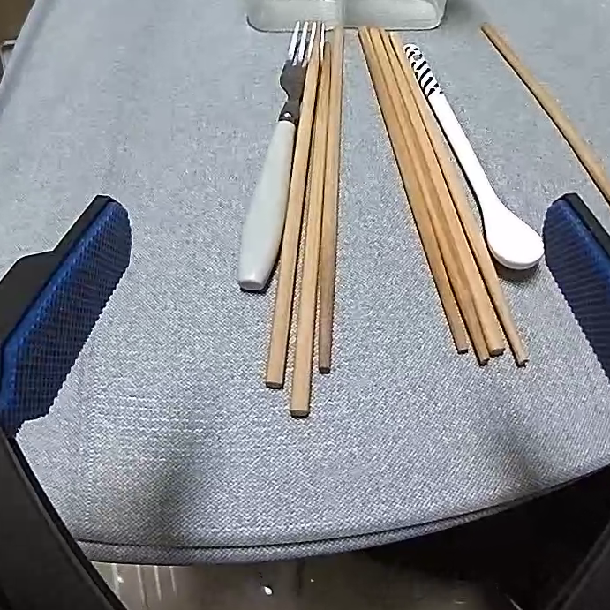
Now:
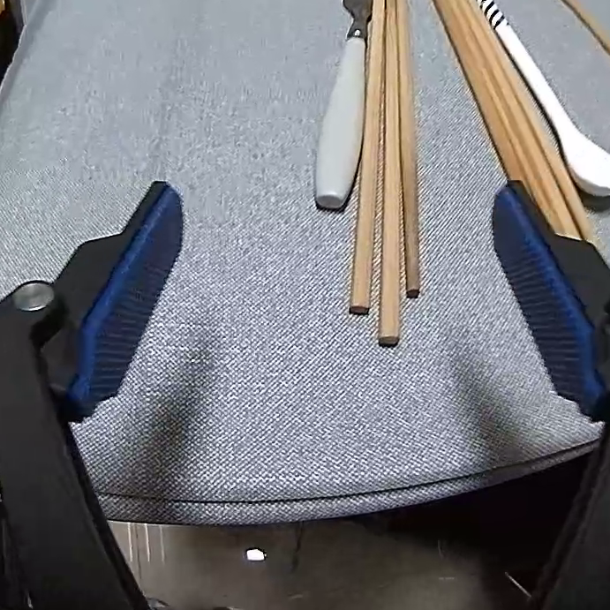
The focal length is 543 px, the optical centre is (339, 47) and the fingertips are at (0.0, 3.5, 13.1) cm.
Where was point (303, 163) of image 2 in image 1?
[230, 247]
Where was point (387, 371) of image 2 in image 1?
[297, 440]
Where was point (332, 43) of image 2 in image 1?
[264, 125]
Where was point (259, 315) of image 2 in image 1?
[185, 389]
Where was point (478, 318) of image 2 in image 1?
[385, 392]
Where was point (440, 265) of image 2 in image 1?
[352, 342]
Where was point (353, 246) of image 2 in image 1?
[271, 326]
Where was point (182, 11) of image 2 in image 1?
[129, 93]
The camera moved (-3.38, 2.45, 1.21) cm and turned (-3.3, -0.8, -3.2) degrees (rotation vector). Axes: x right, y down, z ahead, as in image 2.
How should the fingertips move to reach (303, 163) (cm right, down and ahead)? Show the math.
Same point in image 1: (230, 247)
Lens distortion: too large to triangulate
Depth ≈ 21.1 cm
Right of the camera = (x - centre x) * depth / focal length = (303 - 339) * 21.1 / 543 = -1.4 cm
Down from the camera = (y - centre y) * depth / focal length = (163 - 47) * 21.1 / 543 = 4.5 cm
From the fingertips = (right, down, depth) - fingertips = (-1.4, 4.5, 21.1) - (0.0, 3.5, 13.1) = (-1.4, 1.0, 8.0) cm
If I closed now, would that point be between the fingertips? no
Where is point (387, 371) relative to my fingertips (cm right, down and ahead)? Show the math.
Same point in image 1: (297, 440)
Lens distortion: too large to triangulate
Depth ≈ 14.3 cm
Right of the camera ≈ 1.4 cm
Down from the camera ≈ 9.8 cm
From the fingertips = (right, down, depth) - fingertips = (1.4, 9.8, 14.3) - (0.0, 3.5, 13.1) = (1.4, 6.3, 1.2) cm
If I closed now, would that point be between the fingertips? no
